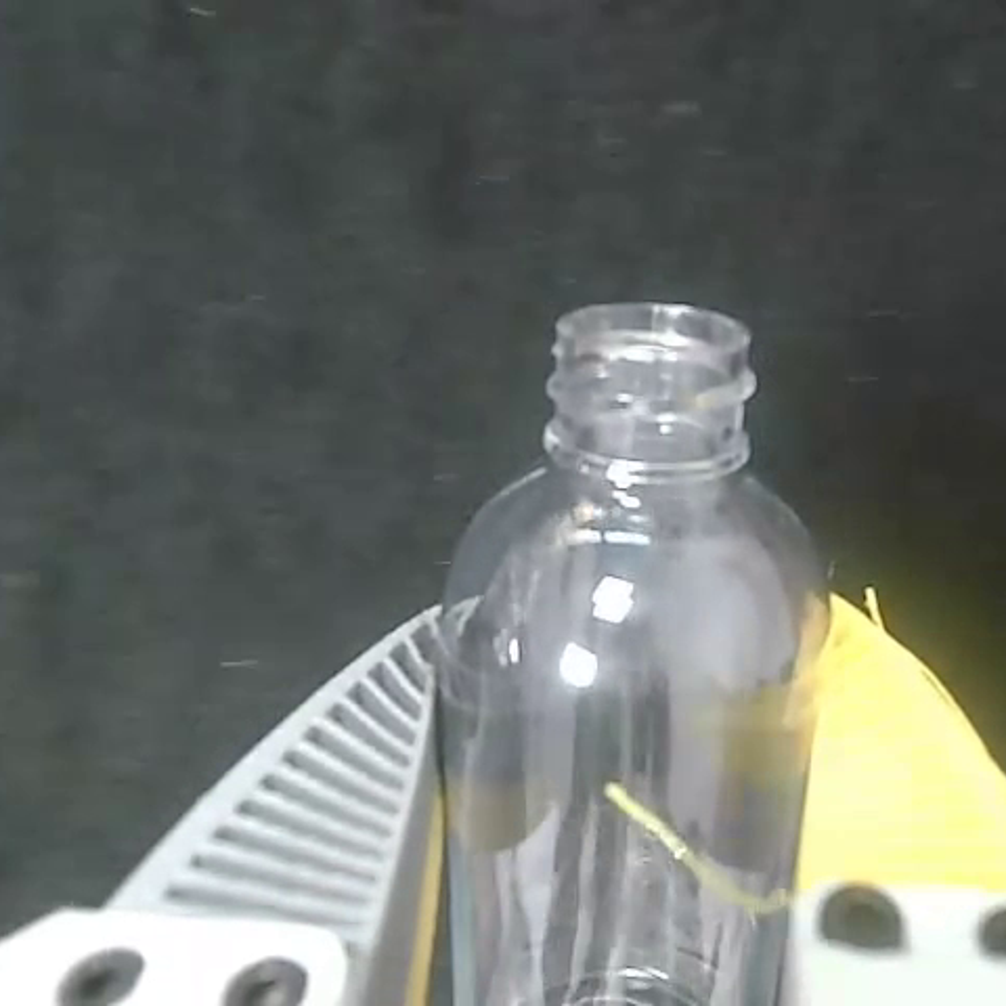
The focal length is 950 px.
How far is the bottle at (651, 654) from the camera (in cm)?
10.6
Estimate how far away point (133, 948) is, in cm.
7.1
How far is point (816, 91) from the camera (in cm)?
17.7
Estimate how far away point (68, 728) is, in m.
0.190
